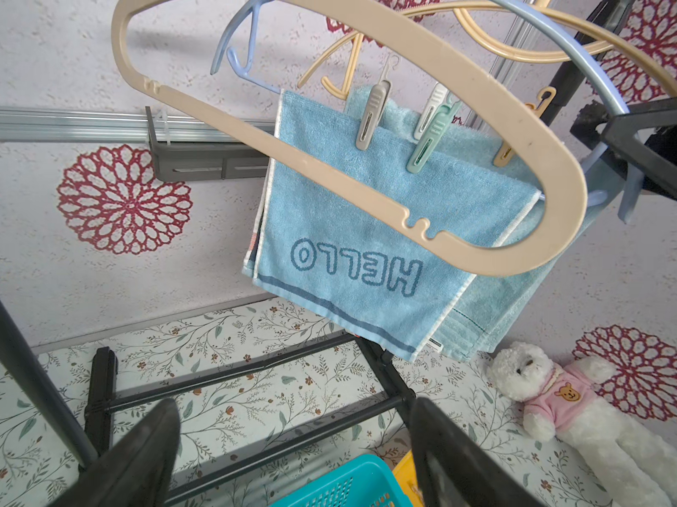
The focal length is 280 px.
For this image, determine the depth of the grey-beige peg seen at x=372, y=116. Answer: 29.2 cm.
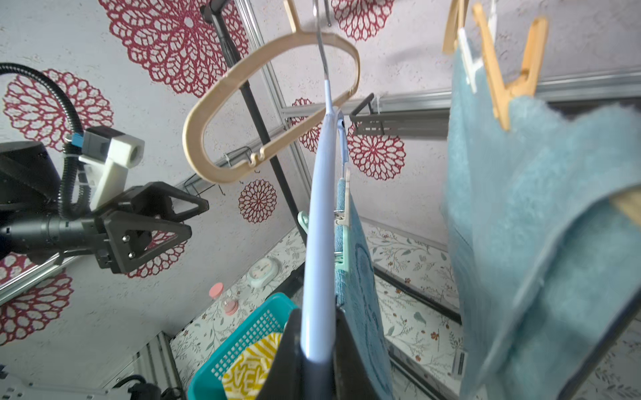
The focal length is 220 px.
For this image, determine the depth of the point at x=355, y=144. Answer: 74.3 cm.
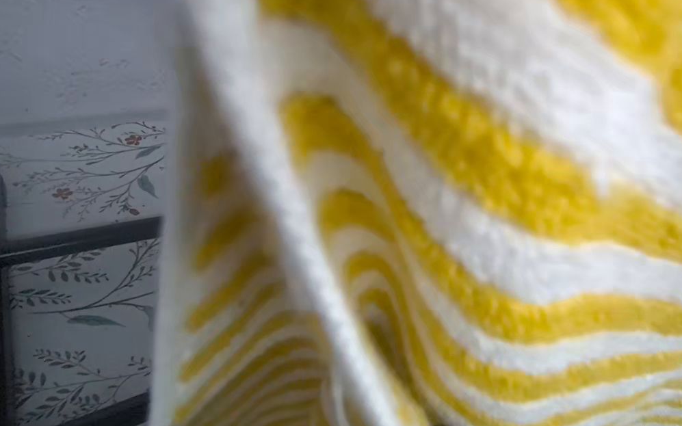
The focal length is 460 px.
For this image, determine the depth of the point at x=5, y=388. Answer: 36.8 cm.
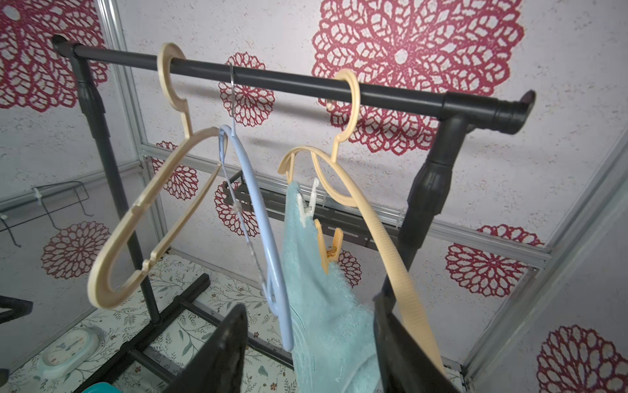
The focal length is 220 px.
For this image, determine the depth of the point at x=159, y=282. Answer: 81.2 cm.
